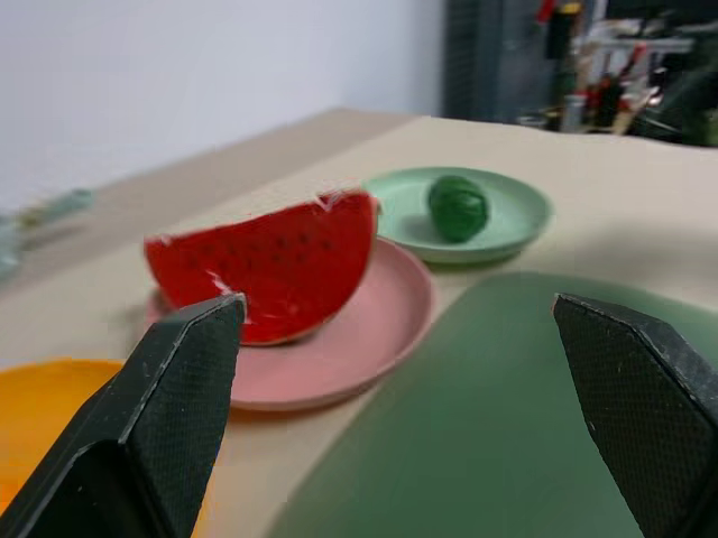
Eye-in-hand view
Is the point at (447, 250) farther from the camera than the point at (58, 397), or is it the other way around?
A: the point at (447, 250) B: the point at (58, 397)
A: the point at (447, 250)
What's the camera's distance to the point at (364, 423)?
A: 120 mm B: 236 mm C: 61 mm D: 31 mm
B: 236 mm
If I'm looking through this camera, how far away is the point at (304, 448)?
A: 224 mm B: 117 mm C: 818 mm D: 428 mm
A: 224 mm
